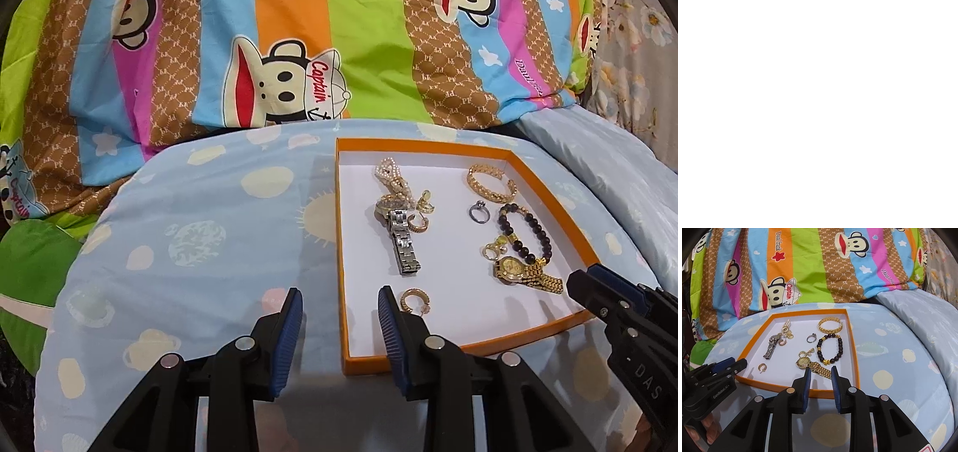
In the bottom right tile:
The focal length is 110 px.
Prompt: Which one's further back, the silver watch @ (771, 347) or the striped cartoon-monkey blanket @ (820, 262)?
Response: striped cartoon-monkey blanket

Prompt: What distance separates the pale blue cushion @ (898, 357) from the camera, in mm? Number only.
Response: 162

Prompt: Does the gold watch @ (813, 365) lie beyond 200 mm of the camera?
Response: no

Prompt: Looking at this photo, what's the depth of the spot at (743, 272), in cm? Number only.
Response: 41.0

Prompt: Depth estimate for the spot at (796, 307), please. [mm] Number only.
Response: 356

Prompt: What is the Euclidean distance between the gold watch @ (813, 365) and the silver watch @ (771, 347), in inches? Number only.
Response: 4.1

